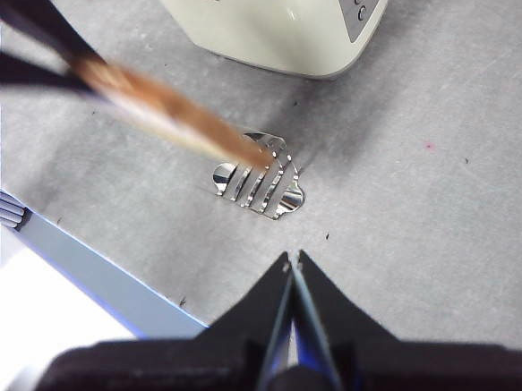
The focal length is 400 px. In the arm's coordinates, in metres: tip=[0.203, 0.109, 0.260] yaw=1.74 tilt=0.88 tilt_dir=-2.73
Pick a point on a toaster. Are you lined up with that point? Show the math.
Toaster: at (305, 23)
Spot straight below the gripper: (373, 354)
Error right in the image ≈ -0.029 m
Error up in the image ≈ 0.269 m
Image right, in the arm's axes = (cos(yaw), sin(yaw)) = (cos(1.74), sin(1.74)) = (-0.168, 0.986)
Image up, in the arm's axes = (-sin(yaw), cos(yaw)) = (-0.986, -0.168)
Move = error right × image right + error up × image up = -0.029 × (-0.168, 0.986) + 0.269 × (-0.986, -0.168) = (-0.260, -0.074) m
Target = tip + move = (0.203, 0.109) + (-0.260, -0.074) = (-0.057, 0.035) m
Distance to move = √((-0.260)² + (-0.074)²) = 0.270 m
Lined up (within 0.02 m)? 0.270 ≥ 0.02, so no
